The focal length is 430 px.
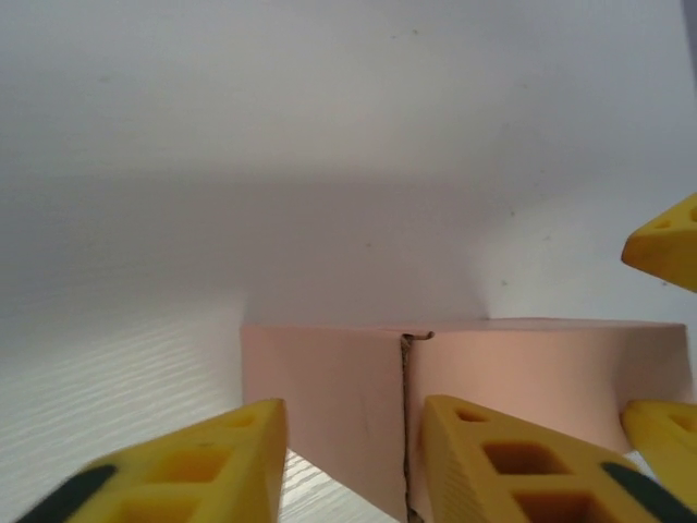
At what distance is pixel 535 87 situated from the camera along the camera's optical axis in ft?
1.004

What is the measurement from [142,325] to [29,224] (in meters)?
0.048

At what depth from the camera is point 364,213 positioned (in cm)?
21.3

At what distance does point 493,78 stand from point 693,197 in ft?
0.540

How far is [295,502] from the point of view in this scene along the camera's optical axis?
7.03 inches

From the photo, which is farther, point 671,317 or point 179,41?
point 671,317

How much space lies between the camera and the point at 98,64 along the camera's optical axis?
0.152 metres

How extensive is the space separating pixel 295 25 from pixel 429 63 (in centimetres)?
8.7

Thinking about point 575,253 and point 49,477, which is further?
point 575,253

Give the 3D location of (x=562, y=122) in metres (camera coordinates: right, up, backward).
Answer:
(0.165, 0.106, -0.322)

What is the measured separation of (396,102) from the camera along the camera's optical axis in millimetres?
231

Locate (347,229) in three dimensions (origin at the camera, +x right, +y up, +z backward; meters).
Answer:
(0.001, 0.016, -0.207)

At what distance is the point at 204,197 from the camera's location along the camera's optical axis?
17.0 cm

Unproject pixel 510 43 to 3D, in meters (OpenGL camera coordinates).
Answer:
(0.115, 0.151, -0.293)

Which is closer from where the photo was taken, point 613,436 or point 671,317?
point 613,436

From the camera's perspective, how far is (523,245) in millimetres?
283

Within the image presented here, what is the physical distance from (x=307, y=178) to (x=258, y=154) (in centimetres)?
2.5

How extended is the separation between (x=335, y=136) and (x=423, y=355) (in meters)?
0.141

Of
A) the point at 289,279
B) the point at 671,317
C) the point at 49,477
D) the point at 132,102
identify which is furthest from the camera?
the point at 671,317

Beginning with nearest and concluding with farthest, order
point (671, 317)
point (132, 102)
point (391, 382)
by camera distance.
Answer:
point (391, 382), point (132, 102), point (671, 317)

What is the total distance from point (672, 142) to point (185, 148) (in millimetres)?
487

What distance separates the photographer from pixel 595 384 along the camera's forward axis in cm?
12.4

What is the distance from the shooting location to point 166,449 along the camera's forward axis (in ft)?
0.224
